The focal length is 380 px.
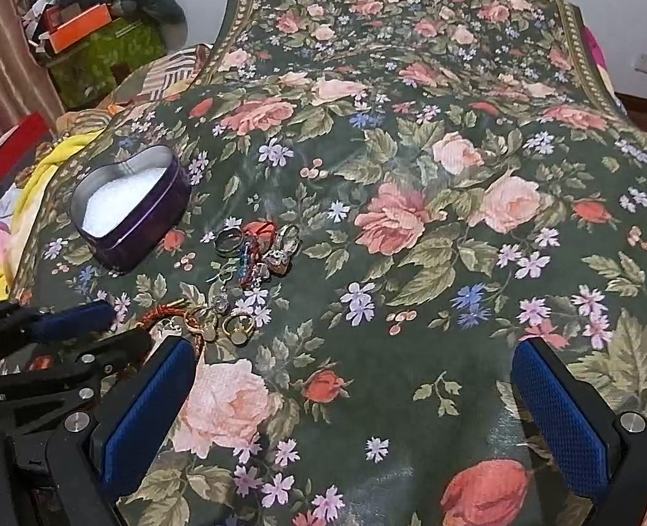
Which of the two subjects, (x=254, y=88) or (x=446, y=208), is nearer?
(x=446, y=208)

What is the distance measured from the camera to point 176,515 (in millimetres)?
128

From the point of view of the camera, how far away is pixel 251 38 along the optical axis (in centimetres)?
58.5

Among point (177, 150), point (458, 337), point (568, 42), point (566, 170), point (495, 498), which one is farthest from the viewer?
point (568, 42)

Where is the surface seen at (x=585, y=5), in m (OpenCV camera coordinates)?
(1.036, -1.019, 0.969)

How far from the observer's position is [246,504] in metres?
0.131

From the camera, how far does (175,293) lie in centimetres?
22.6

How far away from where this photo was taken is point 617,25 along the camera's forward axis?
3.174 ft

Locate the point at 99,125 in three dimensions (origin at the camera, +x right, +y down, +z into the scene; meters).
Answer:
(-0.589, -0.341, 0.810)

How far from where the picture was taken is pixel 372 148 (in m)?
0.251

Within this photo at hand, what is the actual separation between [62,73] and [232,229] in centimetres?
176.3

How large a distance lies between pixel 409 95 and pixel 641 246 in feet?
0.828

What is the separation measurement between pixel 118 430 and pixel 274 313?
140 mm

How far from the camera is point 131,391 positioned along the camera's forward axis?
82mm

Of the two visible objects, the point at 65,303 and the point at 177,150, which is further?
the point at 177,150

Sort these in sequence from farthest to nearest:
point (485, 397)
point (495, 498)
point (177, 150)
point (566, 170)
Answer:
point (177, 150) → point (566, 170) → point (485, 397) → point (495, 498)

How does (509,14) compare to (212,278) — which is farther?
(509,14)

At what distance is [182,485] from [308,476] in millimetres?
60

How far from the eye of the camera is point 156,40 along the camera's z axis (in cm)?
148.6

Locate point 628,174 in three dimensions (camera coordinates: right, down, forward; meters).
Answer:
(0.179, -0.049, 0.164)

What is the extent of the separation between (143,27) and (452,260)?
6.126 feet

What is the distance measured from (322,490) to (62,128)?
1.145 metres

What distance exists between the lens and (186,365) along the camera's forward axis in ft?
0.350
